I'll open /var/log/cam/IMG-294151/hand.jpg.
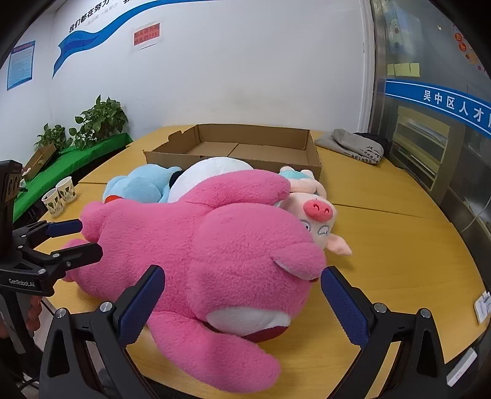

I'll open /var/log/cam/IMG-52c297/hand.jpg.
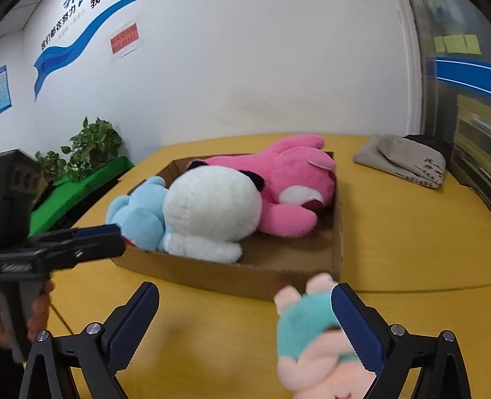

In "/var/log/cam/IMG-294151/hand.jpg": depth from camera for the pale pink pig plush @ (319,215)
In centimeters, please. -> 23.0
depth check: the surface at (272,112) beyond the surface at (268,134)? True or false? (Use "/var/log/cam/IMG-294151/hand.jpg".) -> true
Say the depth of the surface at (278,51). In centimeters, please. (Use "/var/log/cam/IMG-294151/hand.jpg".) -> 74.8
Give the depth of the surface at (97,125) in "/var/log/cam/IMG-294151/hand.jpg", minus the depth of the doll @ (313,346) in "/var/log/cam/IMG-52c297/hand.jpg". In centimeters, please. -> 75.1
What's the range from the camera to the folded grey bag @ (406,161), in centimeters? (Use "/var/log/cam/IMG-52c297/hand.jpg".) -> 49.8
